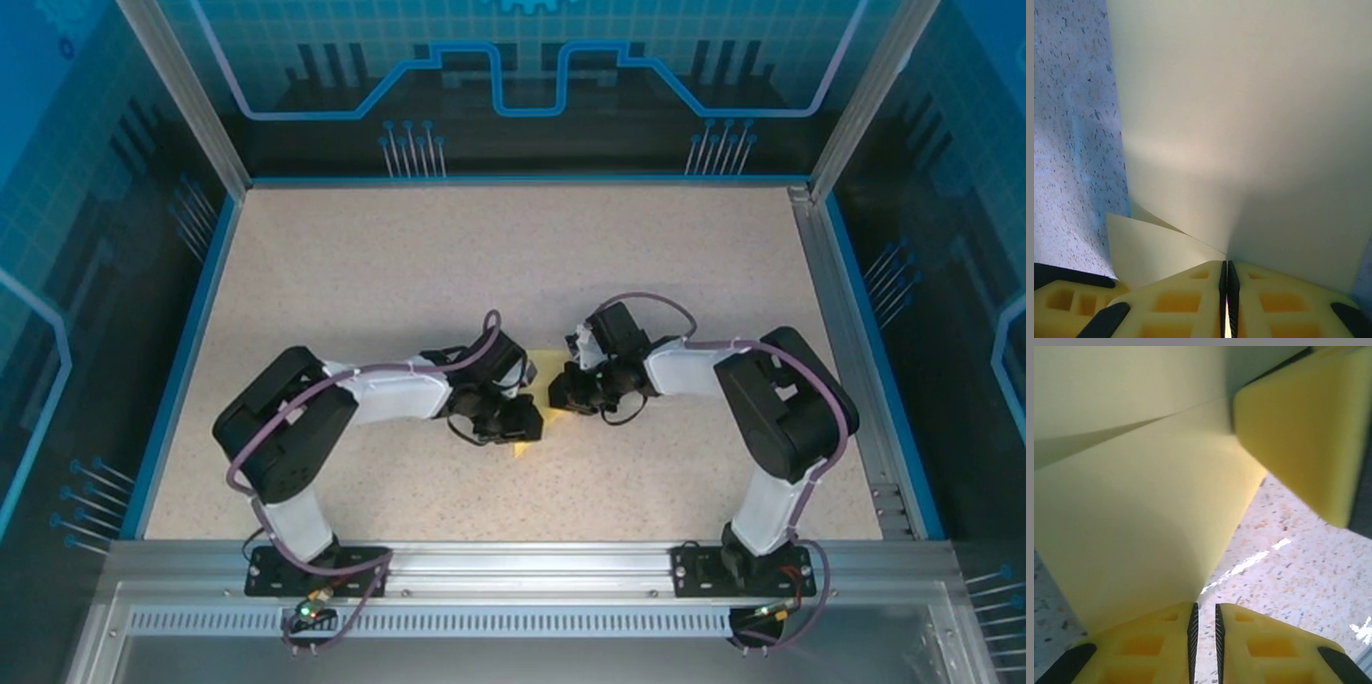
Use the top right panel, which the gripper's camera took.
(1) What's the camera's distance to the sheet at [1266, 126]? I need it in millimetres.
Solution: 69 millimetres
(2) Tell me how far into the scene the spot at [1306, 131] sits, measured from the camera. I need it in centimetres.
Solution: 6.2 centimetres
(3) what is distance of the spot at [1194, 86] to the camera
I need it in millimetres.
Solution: 84 millimetres
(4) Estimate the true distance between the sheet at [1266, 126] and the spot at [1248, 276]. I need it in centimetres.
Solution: 4.1 centimetres
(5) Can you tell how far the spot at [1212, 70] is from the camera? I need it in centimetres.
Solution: 7.7 centimetres
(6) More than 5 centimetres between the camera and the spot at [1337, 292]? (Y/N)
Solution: Y
